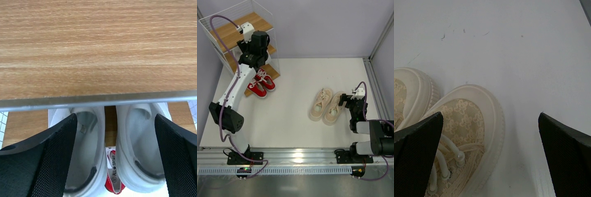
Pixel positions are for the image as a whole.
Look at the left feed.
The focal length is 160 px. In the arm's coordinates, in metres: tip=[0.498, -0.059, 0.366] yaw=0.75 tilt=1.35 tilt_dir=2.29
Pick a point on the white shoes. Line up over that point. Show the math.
White shoes: pixel (86, 152)
Going straight down, the gripper lands at: (115, 119)
Gap right in the picture ≈ -0.025 m
Gap up in the picture ≈ -0.024 m
Picture right, in the arm's axes = (cos(yaw), sin(yaw)) = (cos(0.75), sin(0.75)) = (0.732, 0.682)
Picture up, in the arm's axes = (-sin(yaw), cos(yaw)) = (-0.682, 0.732)
Move = gap right · picture right + gap up · picture up = -0.025 · (0.732, 0.682) + (-0.024) · (-0.682, 0.732) = (-0.002, -0.035) m
Target = tip + move = (0.498, -0.059) + (-0.002, -0.035) = (0.496, -0.094) m
Distance to move = √((-0.002)² + (-0.035)²) = 0.035 m
Lined up before moving (within 0.02 m)? 0.035 ≥ 0.02, so no
